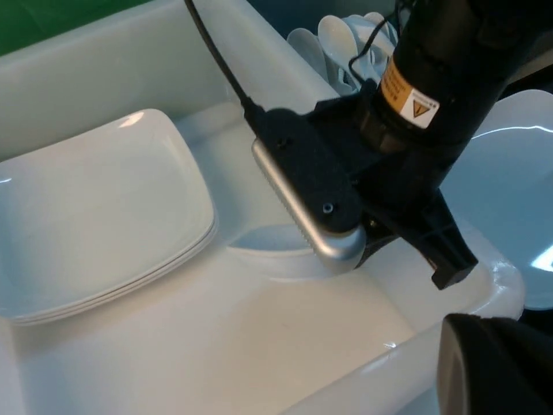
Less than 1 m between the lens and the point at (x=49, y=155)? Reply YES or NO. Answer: YES
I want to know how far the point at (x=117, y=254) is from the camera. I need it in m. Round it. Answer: 0.54 m
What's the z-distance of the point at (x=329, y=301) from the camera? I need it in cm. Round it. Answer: 49 cm
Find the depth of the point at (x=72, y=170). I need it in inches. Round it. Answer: 25 in
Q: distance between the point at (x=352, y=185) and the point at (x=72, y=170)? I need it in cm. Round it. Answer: 47 cm
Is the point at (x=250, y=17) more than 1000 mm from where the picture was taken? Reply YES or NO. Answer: NO
